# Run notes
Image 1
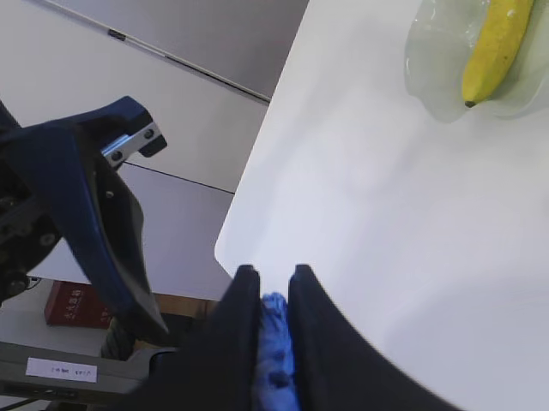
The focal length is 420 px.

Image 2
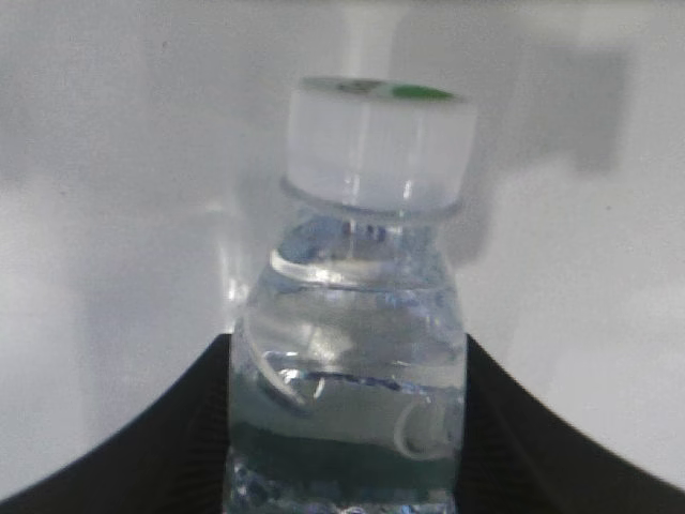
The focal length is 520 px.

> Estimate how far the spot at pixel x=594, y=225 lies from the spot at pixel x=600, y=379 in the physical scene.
My estimate is 4.7 cm.
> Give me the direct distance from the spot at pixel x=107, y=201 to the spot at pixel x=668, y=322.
Looks like 14.7 cm.
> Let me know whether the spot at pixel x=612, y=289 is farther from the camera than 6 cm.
yes
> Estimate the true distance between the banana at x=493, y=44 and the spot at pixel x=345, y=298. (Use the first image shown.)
They're about 34.4 cm apart.
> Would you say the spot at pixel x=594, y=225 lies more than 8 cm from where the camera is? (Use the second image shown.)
yes
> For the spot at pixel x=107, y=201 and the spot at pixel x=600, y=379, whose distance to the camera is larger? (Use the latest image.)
Farther: the spot at pixel x=600, y=379
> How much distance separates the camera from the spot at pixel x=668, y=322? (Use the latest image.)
Roughly 14.2 cm from the viewpoint.
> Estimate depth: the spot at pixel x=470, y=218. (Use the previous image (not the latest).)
Around 43.7 cm.
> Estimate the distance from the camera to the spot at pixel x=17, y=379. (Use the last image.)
14.4 cm.
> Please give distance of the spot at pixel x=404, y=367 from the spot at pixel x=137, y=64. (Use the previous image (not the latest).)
It comes to 116.3 cm.
